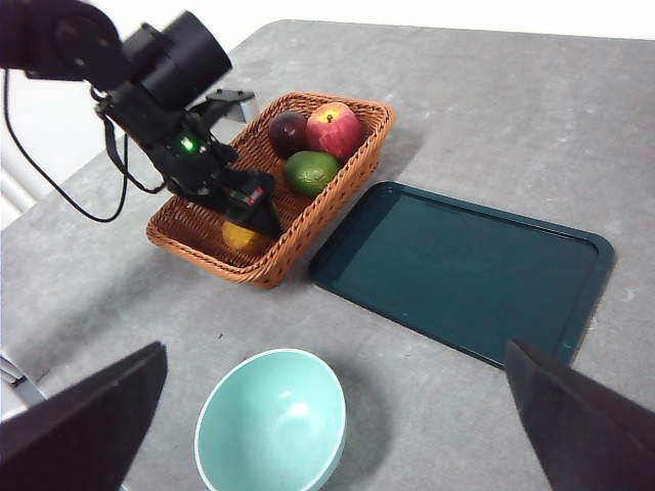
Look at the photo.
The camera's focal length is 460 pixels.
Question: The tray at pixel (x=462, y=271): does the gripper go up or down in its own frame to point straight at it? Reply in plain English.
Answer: To aim directly at the tray at pixel (x=462, y=271), the end effector must shift, in its own frame, down.

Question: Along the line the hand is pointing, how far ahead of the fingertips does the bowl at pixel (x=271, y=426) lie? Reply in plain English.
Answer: Roughly 21.3 centimetres ahead of the tips.

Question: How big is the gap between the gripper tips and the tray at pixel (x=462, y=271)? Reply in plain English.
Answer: About 35.2 centimetres.

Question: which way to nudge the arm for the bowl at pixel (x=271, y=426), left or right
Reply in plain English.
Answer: Left!

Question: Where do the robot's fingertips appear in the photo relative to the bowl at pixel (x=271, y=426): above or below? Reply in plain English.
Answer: In the photo, the robot's fingertips are above the bowl at pixel (x=271, y=426).

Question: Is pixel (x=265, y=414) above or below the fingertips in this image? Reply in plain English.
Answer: Pixel (x=265, y=414) appears below the fingertips in the image.

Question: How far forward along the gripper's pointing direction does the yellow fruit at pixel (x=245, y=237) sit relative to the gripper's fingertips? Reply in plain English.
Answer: I'd say 37.4 centimetres.

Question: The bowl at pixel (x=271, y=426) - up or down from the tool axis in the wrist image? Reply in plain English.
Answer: Move down in the image.

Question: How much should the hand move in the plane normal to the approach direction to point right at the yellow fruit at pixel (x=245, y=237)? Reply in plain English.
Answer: Move the gripper 10.0 centimetres to the left and 10.6 centimetres down.

